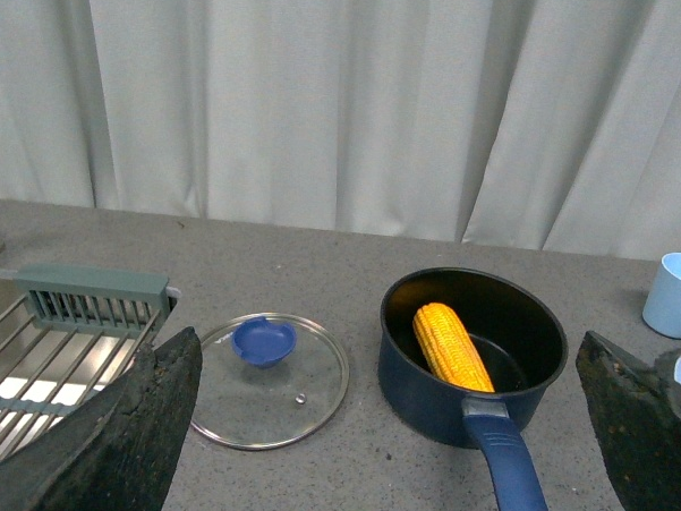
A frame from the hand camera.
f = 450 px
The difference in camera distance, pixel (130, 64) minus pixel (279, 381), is 14 cm.
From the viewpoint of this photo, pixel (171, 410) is 8 cm away.
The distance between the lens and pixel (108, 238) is 67 cm.
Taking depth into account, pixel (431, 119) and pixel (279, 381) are 39 cm apart.
